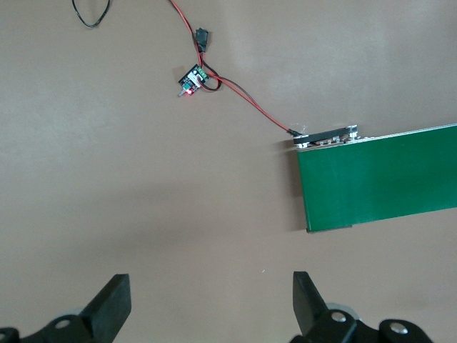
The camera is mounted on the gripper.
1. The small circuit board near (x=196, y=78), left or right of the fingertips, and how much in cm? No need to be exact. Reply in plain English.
In the left-right direction, the small circuit board near (x=196, y=78) is displaced from the claw by 6 centimeters left.
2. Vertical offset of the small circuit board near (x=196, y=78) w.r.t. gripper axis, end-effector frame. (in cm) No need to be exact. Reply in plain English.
Looking through the wrist camera, the vertical separation between the gripper's forward line and the small circuit board near (x=196, y=78) is 21 centimeters up.
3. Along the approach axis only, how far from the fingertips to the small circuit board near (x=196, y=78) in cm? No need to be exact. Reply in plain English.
The fingertips would come level with the small circuit board near (x=196, y=78) after a forward move of 37 centimeters.
